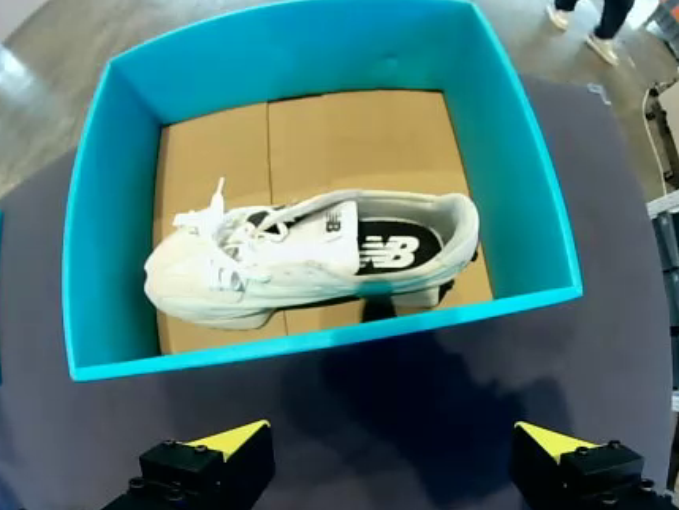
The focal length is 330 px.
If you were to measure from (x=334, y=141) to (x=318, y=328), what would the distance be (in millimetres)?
200

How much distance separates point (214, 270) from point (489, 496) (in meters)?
0.36

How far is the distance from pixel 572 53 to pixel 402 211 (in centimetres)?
218.8

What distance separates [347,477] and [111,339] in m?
0.26

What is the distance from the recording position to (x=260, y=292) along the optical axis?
0.773ft

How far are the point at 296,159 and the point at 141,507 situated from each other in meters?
0.34

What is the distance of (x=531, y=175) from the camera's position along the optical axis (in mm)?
223

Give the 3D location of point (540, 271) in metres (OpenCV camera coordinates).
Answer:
(0.154, 0.009, 0.225)

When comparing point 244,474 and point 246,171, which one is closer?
point 244,474

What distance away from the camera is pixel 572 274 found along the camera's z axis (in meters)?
0.18

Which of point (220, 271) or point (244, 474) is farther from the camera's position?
point (220, 271)

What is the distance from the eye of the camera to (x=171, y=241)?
27.0cm

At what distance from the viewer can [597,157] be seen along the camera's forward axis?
0.36 m

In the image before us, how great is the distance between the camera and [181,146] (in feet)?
1.18

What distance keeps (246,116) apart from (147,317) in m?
0.25

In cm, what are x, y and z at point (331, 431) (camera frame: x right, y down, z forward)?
(-1.2, 16.9, 29.2)

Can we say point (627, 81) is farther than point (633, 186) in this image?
Yes

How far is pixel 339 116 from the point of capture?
1.189 ft

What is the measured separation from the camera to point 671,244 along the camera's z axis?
752 mm

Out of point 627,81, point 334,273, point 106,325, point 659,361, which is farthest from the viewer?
point 627,81

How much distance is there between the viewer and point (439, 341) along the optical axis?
30.9 cm

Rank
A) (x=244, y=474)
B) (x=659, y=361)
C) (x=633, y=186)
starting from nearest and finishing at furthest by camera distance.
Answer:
1. (x=244, y=474)
2. (x=659, y=361)
3. (x=633, y=186)

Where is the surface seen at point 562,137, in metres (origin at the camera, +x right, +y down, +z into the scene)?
(0.297, -0.179, 0.369)
